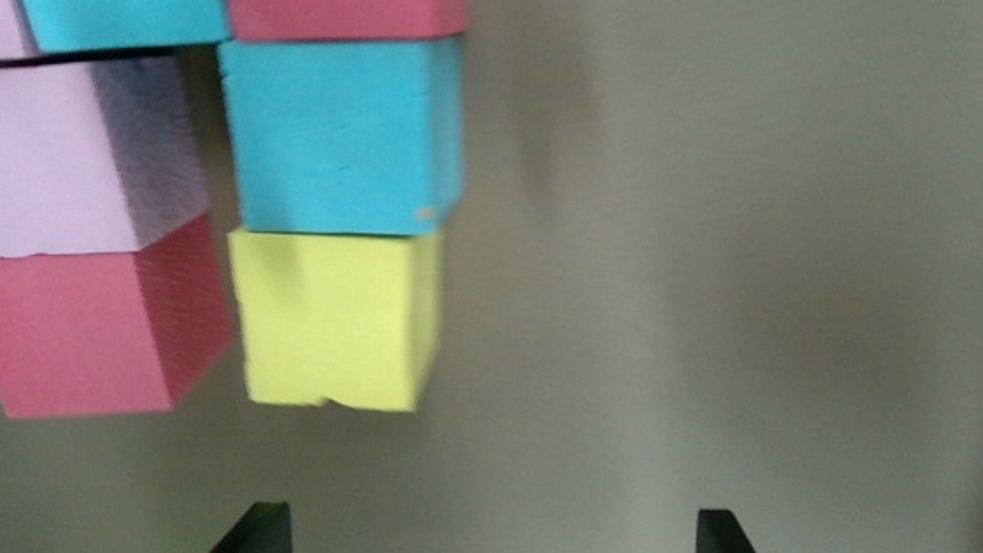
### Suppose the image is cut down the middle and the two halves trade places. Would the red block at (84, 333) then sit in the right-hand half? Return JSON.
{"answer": "yes"}

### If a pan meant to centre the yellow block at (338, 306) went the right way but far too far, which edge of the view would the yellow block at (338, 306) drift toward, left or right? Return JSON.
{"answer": "right"}

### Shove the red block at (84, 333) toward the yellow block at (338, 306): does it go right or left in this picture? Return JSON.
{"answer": "right"}

